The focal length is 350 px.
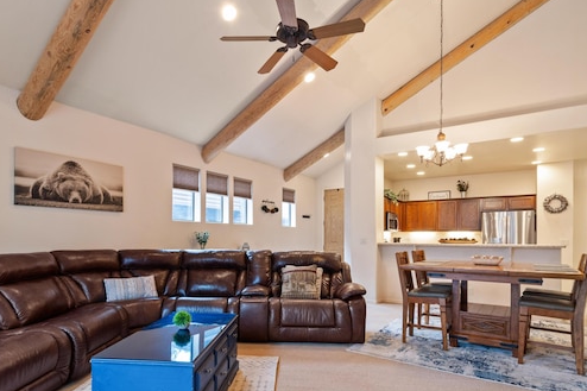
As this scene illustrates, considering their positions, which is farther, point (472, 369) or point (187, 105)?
point (187, 105)

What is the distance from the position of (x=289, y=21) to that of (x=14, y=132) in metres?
3.38

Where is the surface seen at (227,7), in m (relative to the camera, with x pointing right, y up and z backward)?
(-0.75, 2.11, -4.02)

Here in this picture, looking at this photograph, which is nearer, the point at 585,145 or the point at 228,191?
the point at 585,145

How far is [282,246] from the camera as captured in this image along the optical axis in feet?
28.9

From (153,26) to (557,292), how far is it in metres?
5.11

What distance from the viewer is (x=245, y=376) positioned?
2.80 m

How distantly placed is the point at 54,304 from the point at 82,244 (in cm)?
156

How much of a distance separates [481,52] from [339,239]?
561 centimetres

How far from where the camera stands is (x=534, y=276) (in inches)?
126

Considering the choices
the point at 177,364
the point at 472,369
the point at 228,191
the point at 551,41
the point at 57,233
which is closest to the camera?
the point at 177,364

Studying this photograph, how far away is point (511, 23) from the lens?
522 cm

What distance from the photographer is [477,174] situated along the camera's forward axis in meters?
7.99

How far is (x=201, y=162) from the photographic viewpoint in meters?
6.59

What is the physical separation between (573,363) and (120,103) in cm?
586

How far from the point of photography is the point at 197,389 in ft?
6.27

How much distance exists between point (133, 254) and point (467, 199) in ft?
21.9

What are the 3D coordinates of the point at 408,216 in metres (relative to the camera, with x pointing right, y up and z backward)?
(2.64, -0.51, -8.32)

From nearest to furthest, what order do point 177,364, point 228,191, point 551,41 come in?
point 177,364, point 551,41, point 228,191

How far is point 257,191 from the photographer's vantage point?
8062 mm

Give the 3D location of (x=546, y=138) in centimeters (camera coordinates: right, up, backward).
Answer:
(362, 81, -533)

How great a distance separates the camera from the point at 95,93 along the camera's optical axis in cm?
447

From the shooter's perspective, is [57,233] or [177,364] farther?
[57,233]
